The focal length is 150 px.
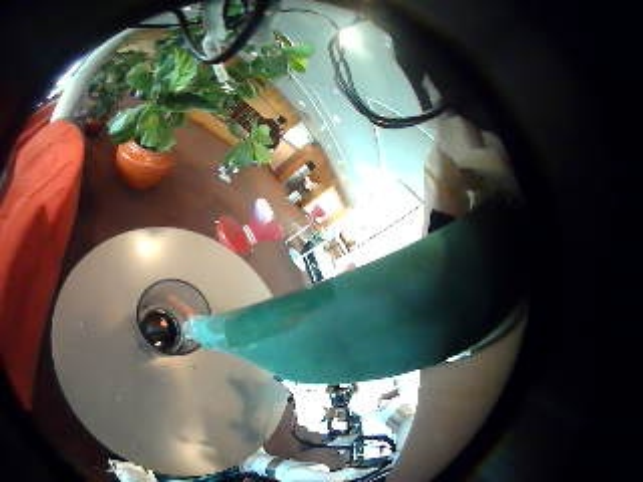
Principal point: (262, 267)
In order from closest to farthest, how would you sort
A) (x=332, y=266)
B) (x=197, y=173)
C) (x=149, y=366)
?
(x=149, y=366), (x=197, y=173), (x=332, y=266)

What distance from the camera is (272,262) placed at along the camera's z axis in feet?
8.417

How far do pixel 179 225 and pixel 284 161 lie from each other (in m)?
6.679

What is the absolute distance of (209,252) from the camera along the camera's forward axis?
25.16 inches

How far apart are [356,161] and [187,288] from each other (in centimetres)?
552.6

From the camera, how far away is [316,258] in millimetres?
3659

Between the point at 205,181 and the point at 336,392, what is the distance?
3.061 metres

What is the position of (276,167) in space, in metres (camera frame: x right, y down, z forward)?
(0.674, -4.822, 6.428)

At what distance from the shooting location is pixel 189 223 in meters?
1.675

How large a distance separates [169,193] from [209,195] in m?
0.742

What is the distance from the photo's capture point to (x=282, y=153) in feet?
19.476

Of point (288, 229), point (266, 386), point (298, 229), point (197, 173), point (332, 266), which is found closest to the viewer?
point (266, 386)

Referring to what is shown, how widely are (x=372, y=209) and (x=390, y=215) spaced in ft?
1.938

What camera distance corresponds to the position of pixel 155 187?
4.921 ft

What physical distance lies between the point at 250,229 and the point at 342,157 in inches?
193.42

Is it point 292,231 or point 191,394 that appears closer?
point 191,394

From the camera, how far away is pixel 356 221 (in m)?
4.100

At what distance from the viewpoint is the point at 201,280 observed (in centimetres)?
54.2

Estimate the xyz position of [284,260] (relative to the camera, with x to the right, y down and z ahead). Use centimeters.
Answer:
(43.4, -14.2, 294.3)

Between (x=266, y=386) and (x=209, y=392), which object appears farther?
(x=266, y=386)

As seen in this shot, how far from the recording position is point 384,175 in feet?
9.169

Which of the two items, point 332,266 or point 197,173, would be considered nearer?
point 197,173

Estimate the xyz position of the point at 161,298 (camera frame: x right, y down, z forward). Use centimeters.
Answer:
(-21.5, 6.6, 28.1)
